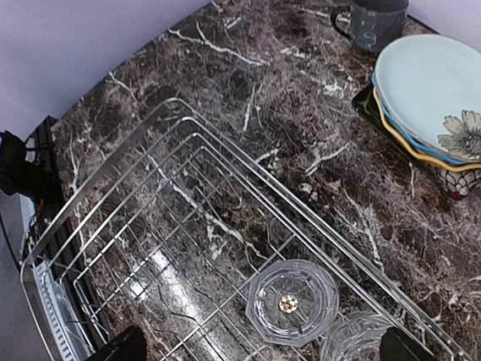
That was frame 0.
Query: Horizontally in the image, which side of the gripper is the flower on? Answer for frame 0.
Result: Right
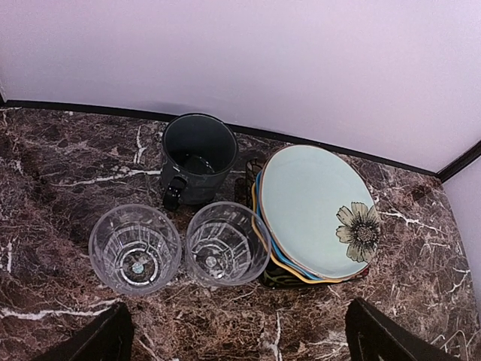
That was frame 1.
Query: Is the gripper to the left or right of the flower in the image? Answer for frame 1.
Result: Left
